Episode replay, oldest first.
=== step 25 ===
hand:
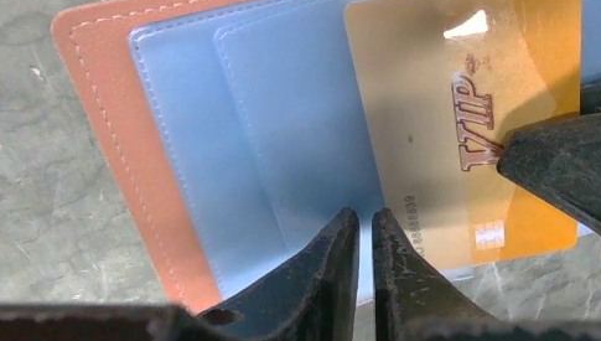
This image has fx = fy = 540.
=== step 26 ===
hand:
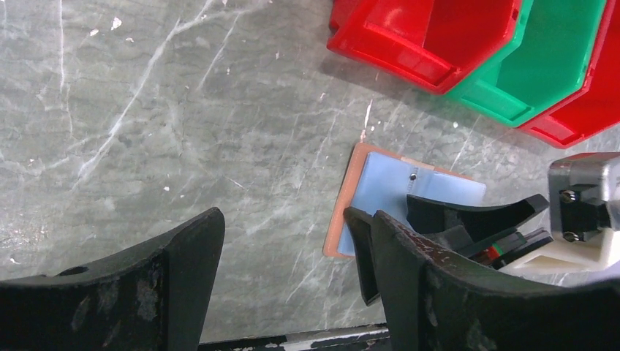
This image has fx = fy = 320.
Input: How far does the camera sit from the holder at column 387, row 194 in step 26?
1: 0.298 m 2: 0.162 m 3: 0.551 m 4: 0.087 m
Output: 1
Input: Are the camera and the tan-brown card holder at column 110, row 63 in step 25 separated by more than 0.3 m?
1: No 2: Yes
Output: 1
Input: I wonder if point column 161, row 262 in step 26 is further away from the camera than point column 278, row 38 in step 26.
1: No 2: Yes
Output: 1
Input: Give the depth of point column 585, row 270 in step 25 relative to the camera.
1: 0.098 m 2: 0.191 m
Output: 2
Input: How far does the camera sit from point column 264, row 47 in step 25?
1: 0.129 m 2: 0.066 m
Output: 1
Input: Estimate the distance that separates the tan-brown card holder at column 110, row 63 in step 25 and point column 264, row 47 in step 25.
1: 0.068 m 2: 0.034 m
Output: 2
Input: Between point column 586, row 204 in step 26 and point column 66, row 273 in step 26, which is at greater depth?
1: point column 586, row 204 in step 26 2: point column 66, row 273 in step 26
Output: 1
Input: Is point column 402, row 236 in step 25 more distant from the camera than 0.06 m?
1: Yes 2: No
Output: 1
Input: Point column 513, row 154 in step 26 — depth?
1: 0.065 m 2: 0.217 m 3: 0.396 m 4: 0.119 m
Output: 3
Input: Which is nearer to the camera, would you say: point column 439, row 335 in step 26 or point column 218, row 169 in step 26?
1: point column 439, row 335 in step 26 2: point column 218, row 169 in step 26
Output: 1
